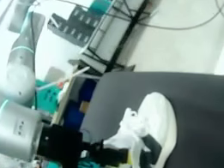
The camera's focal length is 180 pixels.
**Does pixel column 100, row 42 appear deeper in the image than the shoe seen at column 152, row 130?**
Yes.

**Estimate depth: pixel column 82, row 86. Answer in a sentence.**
That's 10.1 feet.

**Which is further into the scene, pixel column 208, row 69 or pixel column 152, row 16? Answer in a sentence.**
Pixel column 152, row 16 is more distant.

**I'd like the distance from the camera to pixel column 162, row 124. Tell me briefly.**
Approximately 1.2 feet.

